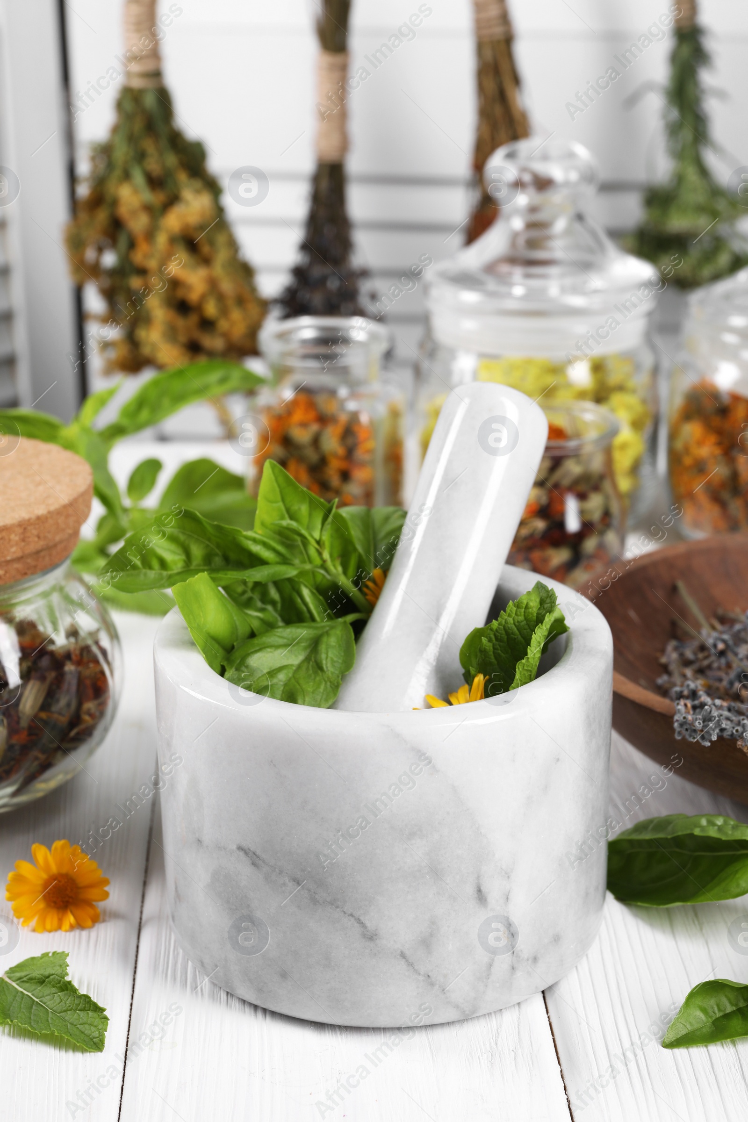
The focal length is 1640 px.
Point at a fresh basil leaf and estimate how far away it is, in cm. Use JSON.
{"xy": [178, 552], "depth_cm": 46.8}
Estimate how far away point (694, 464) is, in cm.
72.4
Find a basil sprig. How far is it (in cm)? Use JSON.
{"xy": [266, 584], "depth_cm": 48.7}
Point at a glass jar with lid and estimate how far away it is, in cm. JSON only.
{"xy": [549, 309], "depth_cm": 69.6}
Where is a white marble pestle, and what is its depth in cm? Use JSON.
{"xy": [449, 548], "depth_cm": 48.1}
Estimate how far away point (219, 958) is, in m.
0.45
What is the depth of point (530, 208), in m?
0.73
